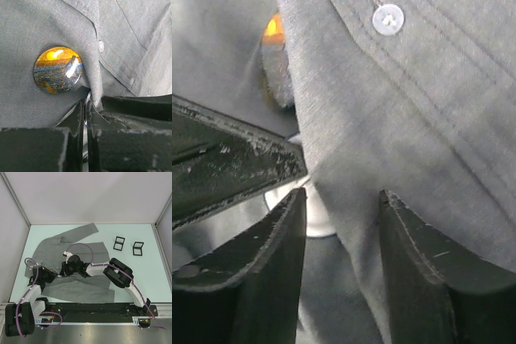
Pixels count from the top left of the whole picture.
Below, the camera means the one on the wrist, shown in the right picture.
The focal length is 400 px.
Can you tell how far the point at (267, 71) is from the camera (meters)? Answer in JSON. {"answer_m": 0.179}
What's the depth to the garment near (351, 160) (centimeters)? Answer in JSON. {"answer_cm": 14.8}
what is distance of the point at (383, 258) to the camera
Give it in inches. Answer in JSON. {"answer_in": 5.1}
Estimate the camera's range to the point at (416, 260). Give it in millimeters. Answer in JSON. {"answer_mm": 83}
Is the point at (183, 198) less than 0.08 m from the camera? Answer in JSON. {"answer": false}
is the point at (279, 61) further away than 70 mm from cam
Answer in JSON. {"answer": true}
